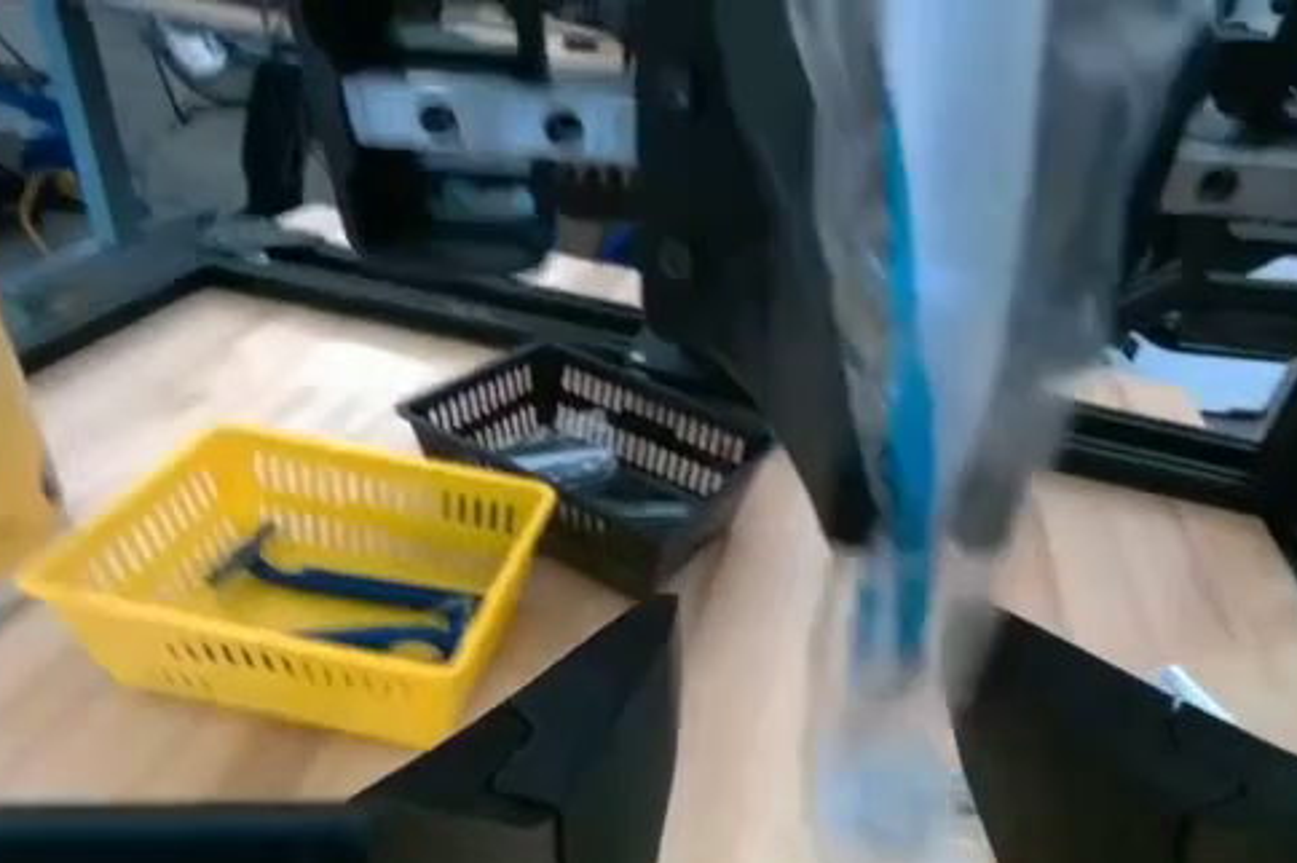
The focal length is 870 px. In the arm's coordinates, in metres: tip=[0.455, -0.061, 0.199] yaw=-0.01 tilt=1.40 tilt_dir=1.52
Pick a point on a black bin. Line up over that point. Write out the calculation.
Black bin: at (687, 443)
Spot straight below the gripper: (818, 641)
Gap right in the image ≈ -0.010 m
Gap up in the image ≈ 0.330 m
Image right, in the arm's axes = (cos(yaw), sin(yaw)) = (cos(-0.01), sin(-0.01)) = (1.000, -0.010)
Image up, in the arm's axes = (-sin(yaw), cos(yaw)) = (0.010, 1.000)
Move = gap right × image right + gap up × image up = -0.010 × (1.000, -0.010) + 0.330 × (0.010, 1.000) = (-0.007, 0.330) m
Target = tip + move = (0.455, -0.061) + (-0.007, 0.330) = (0.448, 0.269) m
Length of the move = √((-0.007)² + 0.330²) = 0.330 m
Lined up before moving (within 0.02 m)? 0.330 ≥ 0.02, so no
